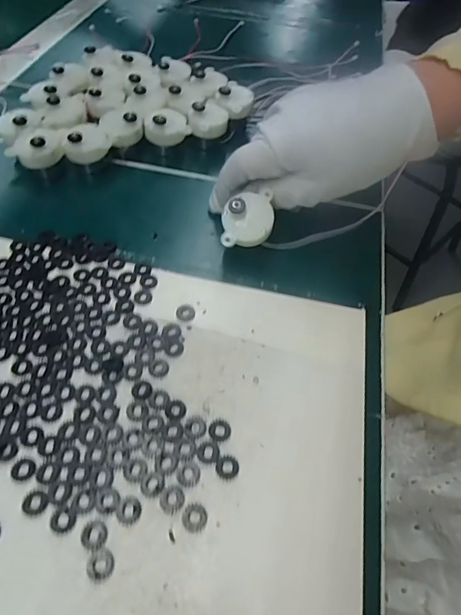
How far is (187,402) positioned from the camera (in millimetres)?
221

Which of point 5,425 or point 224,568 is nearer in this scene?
point 224,568

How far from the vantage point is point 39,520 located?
19.1cm

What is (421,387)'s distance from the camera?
286mm

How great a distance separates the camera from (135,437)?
21.2cm

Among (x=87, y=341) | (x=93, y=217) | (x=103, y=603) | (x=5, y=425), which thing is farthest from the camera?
(x=93, y=217)

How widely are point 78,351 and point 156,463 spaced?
0.074 meters

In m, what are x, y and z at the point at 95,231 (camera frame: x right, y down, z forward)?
(-0.091, -0.052, 0.284)

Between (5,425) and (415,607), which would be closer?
(5,425)

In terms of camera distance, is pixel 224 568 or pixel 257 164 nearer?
pixel 224 568

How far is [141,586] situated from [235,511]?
4.5 cm

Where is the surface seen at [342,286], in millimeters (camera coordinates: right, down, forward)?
(70, -14, 269)

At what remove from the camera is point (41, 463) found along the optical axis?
0.667 feet

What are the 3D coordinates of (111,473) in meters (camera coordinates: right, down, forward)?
(-0.054, 0.074, 0.202)

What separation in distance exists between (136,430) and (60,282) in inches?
4.11

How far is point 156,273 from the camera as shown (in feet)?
0.879

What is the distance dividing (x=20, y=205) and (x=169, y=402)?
0.186 m

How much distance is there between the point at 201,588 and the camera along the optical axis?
7.10 inches

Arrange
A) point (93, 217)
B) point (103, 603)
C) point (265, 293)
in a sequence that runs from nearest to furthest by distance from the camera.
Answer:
point (103, 603)
point (265, 293)
point (93, 217)

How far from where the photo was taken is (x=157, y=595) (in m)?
0.180

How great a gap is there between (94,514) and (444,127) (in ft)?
0.938

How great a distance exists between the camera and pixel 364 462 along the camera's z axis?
0.211 meters

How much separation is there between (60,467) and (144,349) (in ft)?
0.222
